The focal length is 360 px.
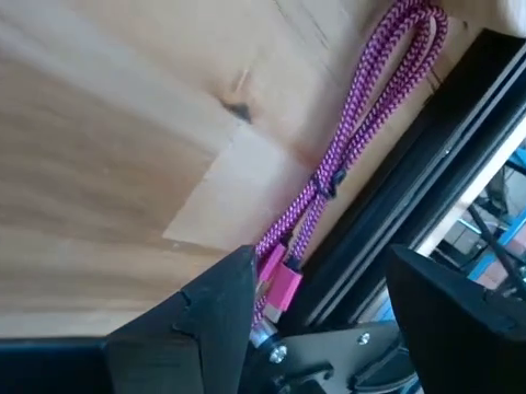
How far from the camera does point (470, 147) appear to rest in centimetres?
19.2

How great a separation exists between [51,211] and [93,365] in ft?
0.238

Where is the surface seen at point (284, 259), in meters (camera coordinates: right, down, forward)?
(0.009, 0.026, 0.149)

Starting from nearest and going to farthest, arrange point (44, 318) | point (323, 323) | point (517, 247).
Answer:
point (44, 318) < point (323, 323) < point (517, 247)

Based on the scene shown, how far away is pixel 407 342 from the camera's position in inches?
3.48

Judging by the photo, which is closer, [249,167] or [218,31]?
[218,31]

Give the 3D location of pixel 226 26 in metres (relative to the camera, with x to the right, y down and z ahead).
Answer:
(-0.009, -0.045, 0.095)

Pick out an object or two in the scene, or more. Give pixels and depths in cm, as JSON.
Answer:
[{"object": "black frame rail", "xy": [449, 186], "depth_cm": 20.0}]

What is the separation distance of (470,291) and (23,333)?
0.125 metres

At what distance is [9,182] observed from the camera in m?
0.087

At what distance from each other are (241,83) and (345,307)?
0.490 feet

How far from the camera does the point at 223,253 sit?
14.9 cm

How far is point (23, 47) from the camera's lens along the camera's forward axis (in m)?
0.074

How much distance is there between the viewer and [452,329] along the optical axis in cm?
6.8

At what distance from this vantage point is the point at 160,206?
116 millimetres

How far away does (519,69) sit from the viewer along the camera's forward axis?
0.524 ft

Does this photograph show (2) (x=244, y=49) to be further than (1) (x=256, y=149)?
No

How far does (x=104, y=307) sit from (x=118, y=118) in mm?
69
